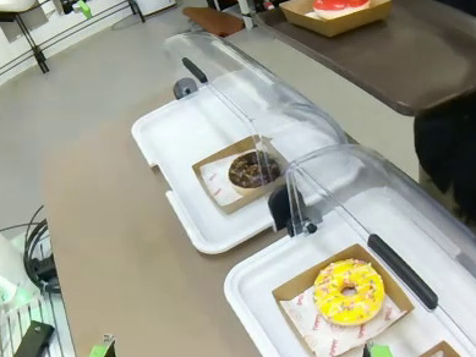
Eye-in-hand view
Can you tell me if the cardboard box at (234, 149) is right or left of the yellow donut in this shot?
Left
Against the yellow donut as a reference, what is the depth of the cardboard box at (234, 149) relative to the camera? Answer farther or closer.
Farther
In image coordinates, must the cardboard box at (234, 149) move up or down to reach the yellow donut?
Down
